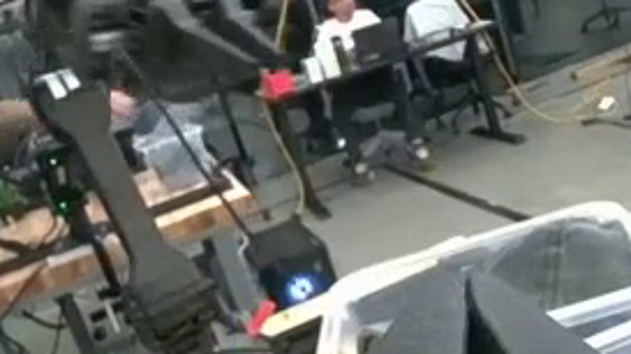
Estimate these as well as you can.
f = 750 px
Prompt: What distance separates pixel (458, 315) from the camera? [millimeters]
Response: Somewhere near 88 millimeters.

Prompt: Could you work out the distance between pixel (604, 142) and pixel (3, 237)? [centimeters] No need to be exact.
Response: About 293 centimeters.

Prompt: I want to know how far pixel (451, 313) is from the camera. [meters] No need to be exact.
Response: Depth: 0.09 meters.

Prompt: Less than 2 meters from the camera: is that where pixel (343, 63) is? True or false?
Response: false

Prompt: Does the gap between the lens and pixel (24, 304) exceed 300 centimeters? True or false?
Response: false

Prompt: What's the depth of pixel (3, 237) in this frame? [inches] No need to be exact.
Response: I'd say 79 inches.

